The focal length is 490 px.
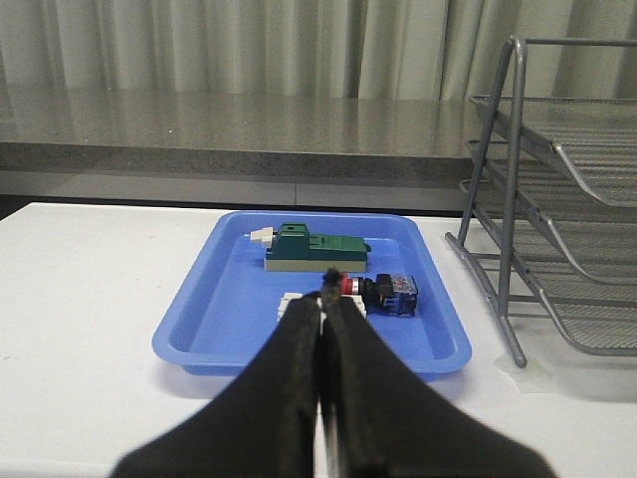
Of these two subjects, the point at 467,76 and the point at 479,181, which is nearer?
the point at 479,181

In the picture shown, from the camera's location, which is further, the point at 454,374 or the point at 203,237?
the point at 203,237

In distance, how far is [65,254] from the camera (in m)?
0.579

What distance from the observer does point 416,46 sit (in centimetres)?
116.7

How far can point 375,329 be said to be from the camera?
459 mm

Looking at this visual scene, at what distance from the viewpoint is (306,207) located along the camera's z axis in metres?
0.735

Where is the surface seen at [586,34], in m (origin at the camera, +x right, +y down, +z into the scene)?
(0.654, -0.451, 1.211)

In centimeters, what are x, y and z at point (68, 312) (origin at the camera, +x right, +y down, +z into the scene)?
(-23.9, 8.9, 47.2)

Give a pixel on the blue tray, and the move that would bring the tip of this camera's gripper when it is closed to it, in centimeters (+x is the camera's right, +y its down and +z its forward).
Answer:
(200,318), offset (-10.9, 5.9, 33.9)

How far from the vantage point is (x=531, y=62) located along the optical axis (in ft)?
3.996

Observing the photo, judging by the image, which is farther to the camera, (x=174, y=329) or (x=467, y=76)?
(x=467, y=76)

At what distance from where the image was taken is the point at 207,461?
0.173ft

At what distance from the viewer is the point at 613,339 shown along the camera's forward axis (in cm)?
43.4

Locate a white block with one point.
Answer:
(286, 300)

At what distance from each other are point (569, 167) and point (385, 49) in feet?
2.959

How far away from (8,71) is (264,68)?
59.6cm

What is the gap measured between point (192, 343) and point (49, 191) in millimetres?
451

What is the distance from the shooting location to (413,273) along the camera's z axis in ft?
1.763

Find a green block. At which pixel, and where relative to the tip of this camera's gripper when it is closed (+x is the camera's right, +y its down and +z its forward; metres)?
[310, 248], offset (-0.010, 0.000, 0.428)

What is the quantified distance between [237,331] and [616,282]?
1.005 ft
